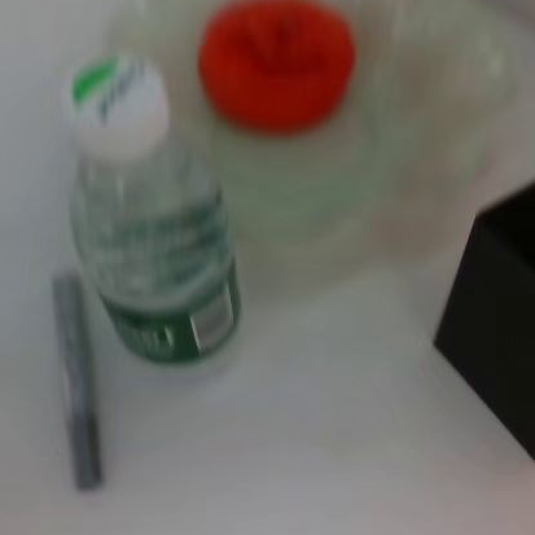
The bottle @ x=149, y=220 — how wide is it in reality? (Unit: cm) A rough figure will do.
I'd put it at 6 cm.
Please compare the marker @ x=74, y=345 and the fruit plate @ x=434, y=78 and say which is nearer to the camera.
Going with the marker.
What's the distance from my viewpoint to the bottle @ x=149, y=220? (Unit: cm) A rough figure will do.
26 cm.
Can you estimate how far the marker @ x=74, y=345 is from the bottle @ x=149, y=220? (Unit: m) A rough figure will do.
I get 0.11 m.
